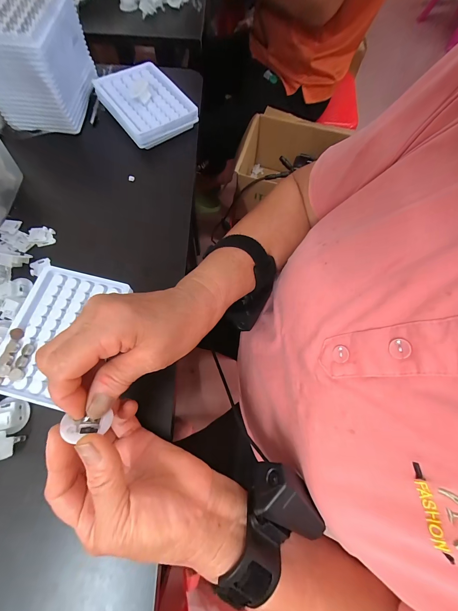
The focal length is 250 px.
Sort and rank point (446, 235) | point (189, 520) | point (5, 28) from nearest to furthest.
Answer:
1. point (446, 235)
2. point (189, 520)
3. point (5, 28)

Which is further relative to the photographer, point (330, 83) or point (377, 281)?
point (330, 83)

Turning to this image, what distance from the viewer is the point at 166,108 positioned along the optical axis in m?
0.351

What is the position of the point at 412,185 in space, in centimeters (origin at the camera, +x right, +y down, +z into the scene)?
(12.2, -7.9, 16.9)

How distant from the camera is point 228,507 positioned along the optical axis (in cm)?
19.3

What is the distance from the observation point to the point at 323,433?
0.193m

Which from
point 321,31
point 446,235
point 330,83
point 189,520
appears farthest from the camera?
point 330,83

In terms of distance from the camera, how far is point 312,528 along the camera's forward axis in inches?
7.77

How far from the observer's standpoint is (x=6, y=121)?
0.346 meters

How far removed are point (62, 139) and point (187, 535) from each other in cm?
47.4

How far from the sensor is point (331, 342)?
198mm

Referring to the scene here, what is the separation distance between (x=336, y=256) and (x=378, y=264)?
0.034 m

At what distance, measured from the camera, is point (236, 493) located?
0.204 metres

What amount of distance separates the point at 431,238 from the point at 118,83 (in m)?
0.439

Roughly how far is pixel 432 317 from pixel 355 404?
0.246ft

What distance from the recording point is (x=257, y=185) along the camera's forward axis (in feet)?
1.859

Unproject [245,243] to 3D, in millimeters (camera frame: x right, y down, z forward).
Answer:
(17, -65, 266)

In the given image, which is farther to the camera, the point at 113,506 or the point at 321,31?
the point at 321,31

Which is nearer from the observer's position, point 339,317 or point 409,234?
point 409,234

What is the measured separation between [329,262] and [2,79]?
1.436 feet

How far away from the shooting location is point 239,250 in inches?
9.89

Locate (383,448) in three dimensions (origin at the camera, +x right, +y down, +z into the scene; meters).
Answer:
(0.098, 0.090, 0.161)

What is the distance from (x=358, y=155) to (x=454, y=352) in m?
0.174
